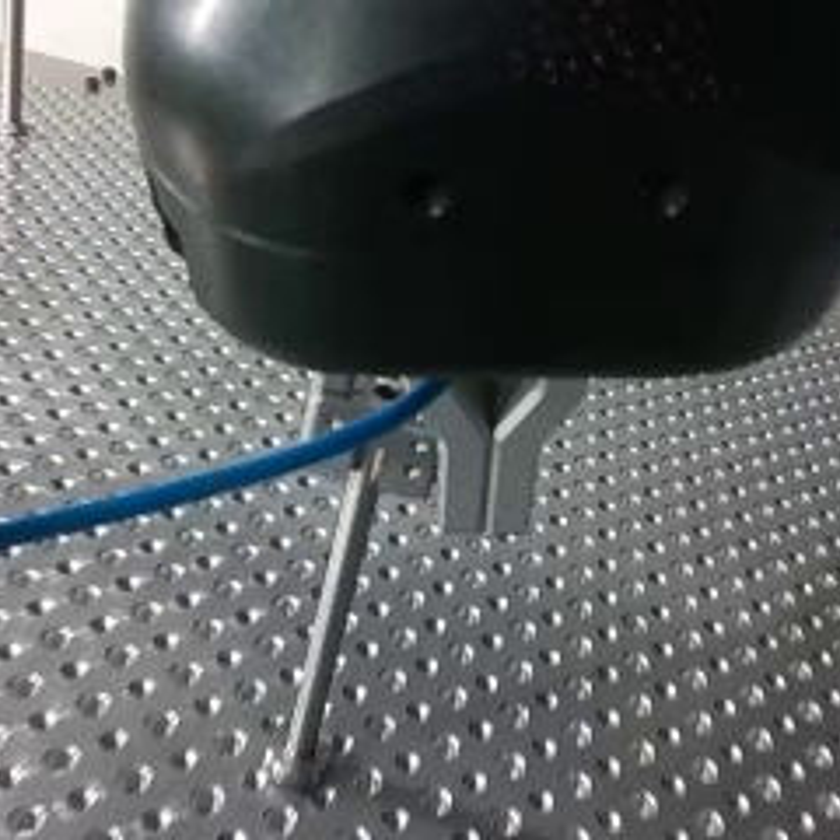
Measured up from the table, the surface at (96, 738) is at zero millimetres.
